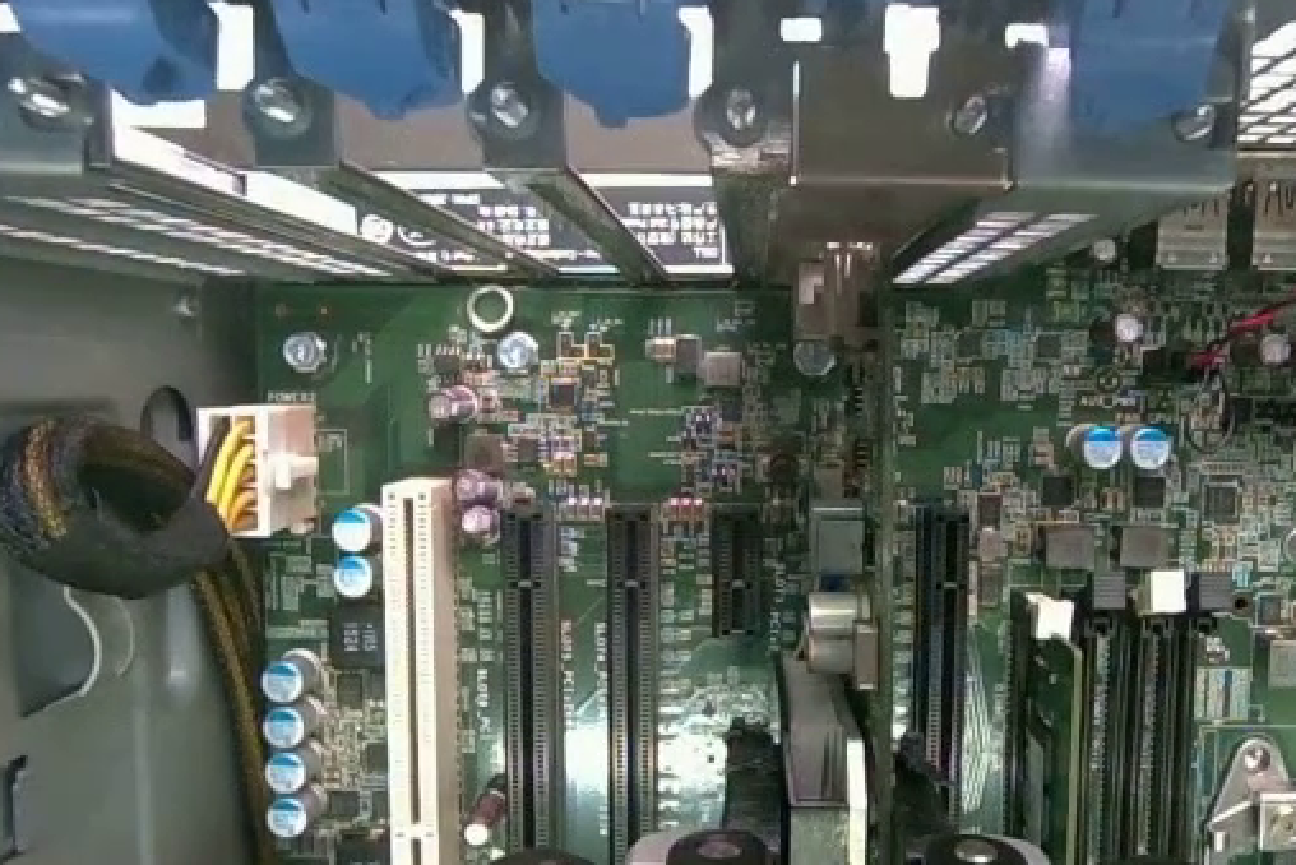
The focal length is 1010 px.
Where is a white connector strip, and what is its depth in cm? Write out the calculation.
Pixel: (417, 524)
Endpoints: (385, 691), (457, 690)
Size in the image = sqrt((457 - 385)**2 + (691 - 690)**2) = 72 px
Real size ~ 1.3 cm
Distance = focal length * real size / size in the image = 1010 * 1.3 / 72 = 18.2 cm
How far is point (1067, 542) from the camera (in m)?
0.20
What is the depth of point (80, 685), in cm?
15.8
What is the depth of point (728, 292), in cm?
19.7
